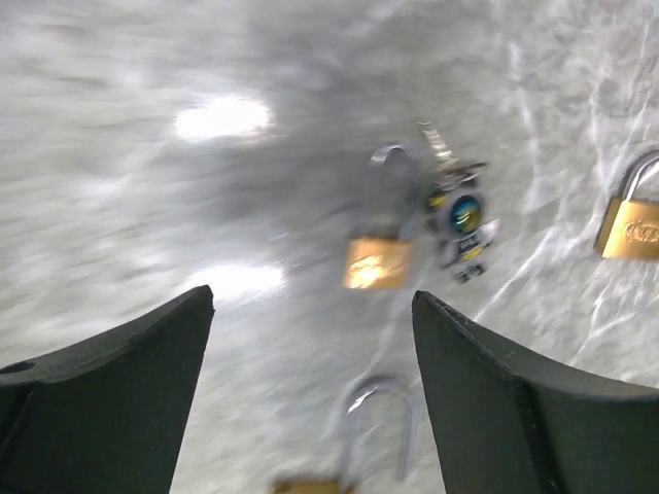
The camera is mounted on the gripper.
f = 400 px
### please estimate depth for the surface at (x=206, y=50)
roughly 7.0 in

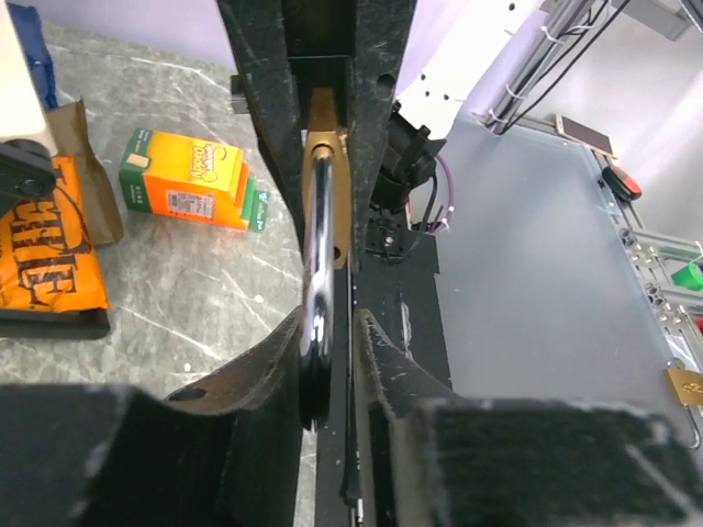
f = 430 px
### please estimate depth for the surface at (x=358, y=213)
roughly 7.0 in

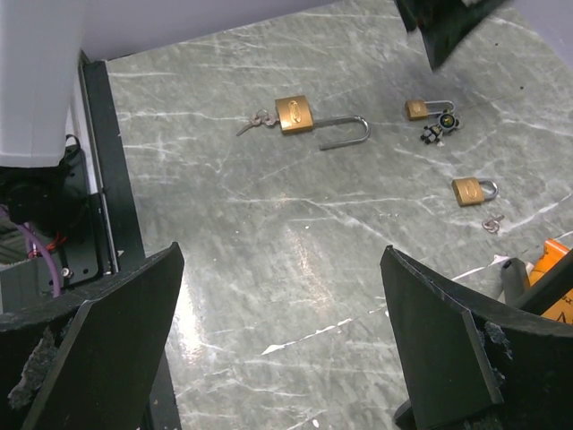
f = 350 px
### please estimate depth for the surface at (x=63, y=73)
roughly 10.8 in

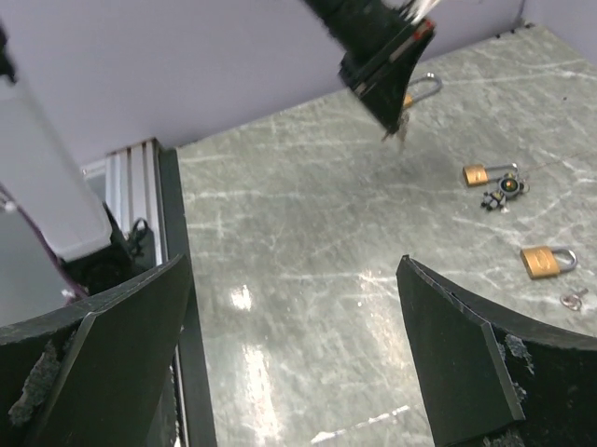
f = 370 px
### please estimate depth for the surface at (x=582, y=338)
roughly 2.7 in

